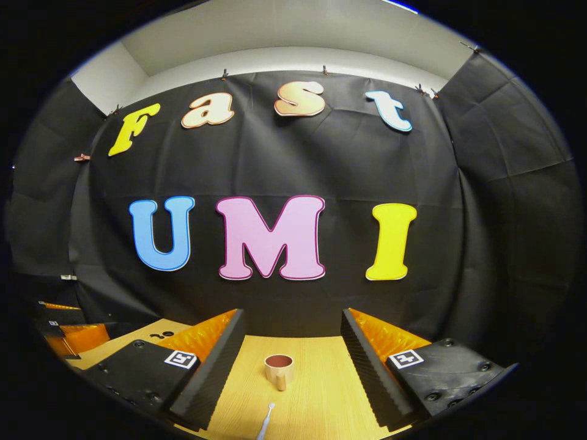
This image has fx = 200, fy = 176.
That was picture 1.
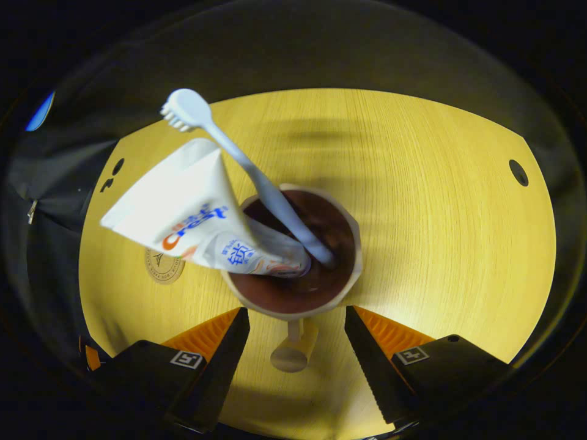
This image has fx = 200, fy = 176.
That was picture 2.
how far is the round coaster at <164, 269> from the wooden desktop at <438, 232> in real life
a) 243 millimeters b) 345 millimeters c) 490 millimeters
b
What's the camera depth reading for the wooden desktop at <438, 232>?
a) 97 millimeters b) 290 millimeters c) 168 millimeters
c
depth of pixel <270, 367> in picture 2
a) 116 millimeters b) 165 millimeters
b
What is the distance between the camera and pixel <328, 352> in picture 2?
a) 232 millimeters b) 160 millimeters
b
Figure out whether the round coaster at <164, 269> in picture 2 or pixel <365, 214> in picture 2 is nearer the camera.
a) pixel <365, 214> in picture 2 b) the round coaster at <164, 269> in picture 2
a
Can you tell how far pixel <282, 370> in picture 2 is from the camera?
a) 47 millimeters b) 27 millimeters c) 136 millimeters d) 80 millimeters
d
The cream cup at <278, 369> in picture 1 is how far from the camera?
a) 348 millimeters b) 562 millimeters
a
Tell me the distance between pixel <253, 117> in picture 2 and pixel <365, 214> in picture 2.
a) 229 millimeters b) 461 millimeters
a
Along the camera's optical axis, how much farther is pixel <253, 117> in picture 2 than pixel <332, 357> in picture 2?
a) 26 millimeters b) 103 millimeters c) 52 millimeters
b
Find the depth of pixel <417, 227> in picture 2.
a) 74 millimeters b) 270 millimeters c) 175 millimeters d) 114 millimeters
c
